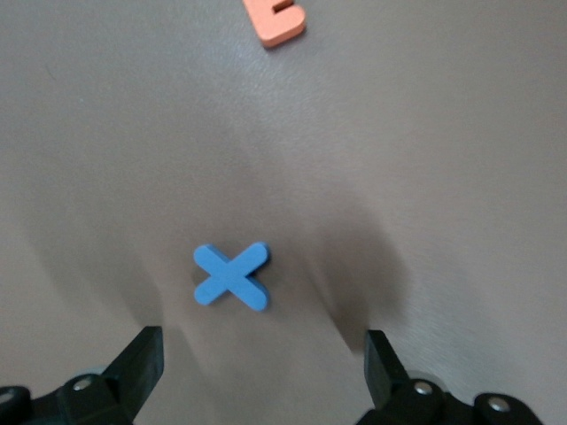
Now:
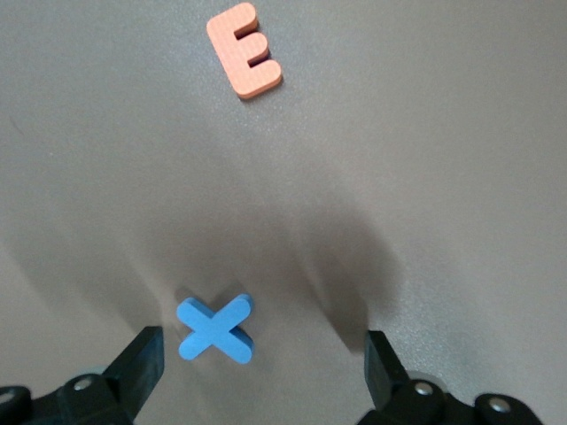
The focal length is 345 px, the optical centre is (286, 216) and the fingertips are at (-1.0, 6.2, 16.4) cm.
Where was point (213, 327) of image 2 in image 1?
[229, 271]
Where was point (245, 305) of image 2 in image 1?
[262, 251]
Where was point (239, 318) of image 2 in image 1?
[256, 263]
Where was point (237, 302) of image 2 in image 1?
[255, 248]
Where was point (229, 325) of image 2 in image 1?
[245, 270]
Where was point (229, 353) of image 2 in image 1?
[243, 299]
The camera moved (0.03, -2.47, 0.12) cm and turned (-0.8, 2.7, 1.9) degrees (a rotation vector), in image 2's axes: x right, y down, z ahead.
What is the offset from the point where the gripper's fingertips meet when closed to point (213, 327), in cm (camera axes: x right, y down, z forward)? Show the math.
Match in image 1: (229, 271)
Lens distortion: small
With the camera's turn undone = (229, 271) rotated by (0.8, -2.7, -1.9) degrees = (214, 269)
Parallax in y = 269 − 327 = -58 px
Pixels from centre = 269 − 216 = 53 px
Depth = (focal length × move down − pixels from centre × move ahead) ÷ parallax = (345 × (-2.47) − 53 × 0.12) ÷ (-58) = (-852.15 − 6.36) ÷ (-58) = -858.51 ÷ (-58) = 14.8 cm
Right of the camera = (x − centre x) × depth ÷ focal length = (213 − 286) × 14.8 ÷ 345 = -3.1 cm
Down from the camera = (y − centre y) × depth ÷ focal length = (327 − 216) × 14.8 ÷ 345 = 4.8 cm
From the fingertips = (right, down, depth) − fingertips = (-3.1, 4.8, 14.8) − (-1.0, 6.2, 16.4) = (-2.1, -1.4, -1.6) cm
Between the fingers? maybe
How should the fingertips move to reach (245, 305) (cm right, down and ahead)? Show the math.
Match in image 1: (262, 251)
Lens distortion: small
With the camera's turn undone = (262, 251) rotated by (0.8, -2.7, -1.9) degrees = (247, 247)
Parallax in y = 247 − 305 = -58 px
Pixels from centre = 247 − 216 = 31 px
Depth = (focal length × move down − pixels from centre × move ahead) ÷ parallax = (345 × (-2.47) − 31 × 0.12) ÷ (-58) = (-852.15 − 3.72) ÷ (-58) = -855.87 ÷ (-58) = 14.8 cm
Right of the camera = (x − centre x) × depth ÷ focal length = (245 − 286) × 14.8 ÷ 345 = -1.8 cm
Down from the camera = (y − centre y) × depth ÷ focal length = (305 − 216) × 14.8 ÷ 345 = 3.8 cm
From the fingertips = (right, down, depth) − fingertips = (-1.8, 3.8, 14.8) − (-1.0, 6.2, 16.4) = (-0.8, -2.4, -1.6) cm
Between the fingers? no
